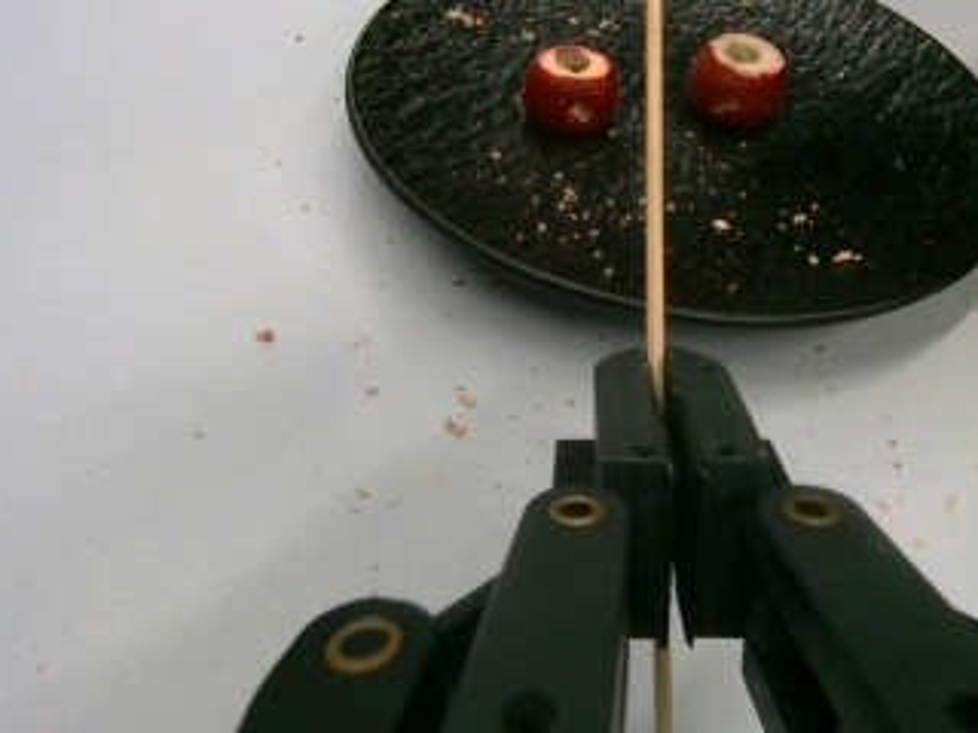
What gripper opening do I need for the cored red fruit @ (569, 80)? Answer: 1.2 in
